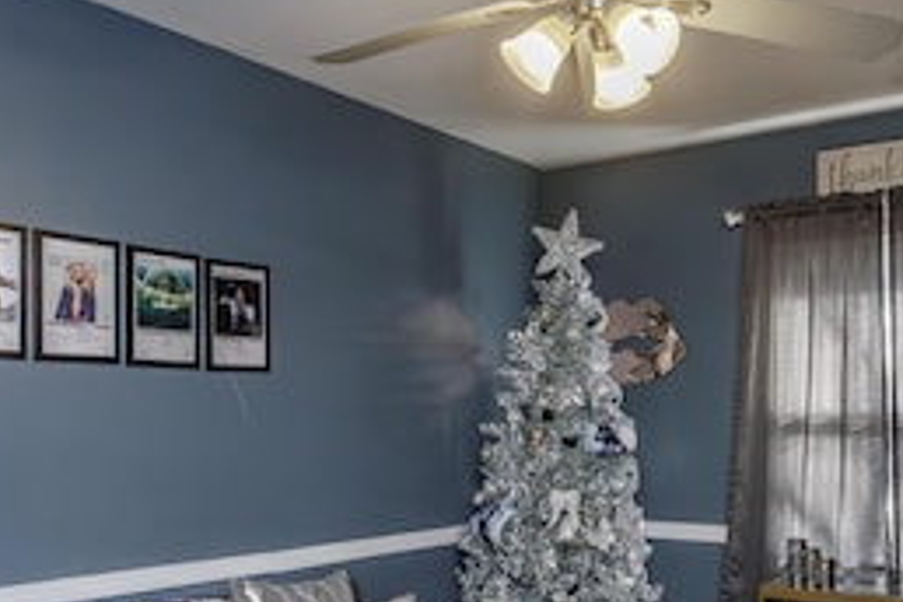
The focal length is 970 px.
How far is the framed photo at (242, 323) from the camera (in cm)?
344.3
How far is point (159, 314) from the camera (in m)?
3.188
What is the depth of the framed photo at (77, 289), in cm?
295.9
